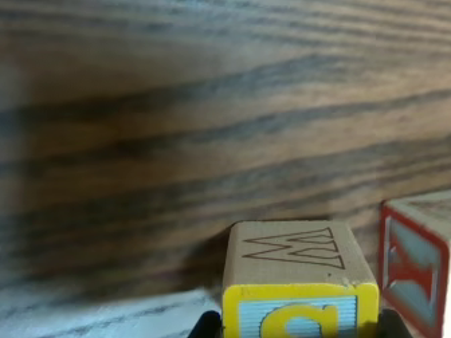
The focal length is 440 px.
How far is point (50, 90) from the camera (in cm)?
8.6
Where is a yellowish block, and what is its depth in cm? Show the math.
Position in the image: (299, 303)
Opposite edges: (223, 316), (376, 316)
Size in the image = 376 − 223 = 153 px
Actual size ≈ 3.0 cm
Depth = focal length × actual size / size in the image = 440 × 3.0 / 153 = 8.6 cm
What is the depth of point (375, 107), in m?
0.113
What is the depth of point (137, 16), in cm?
8.8
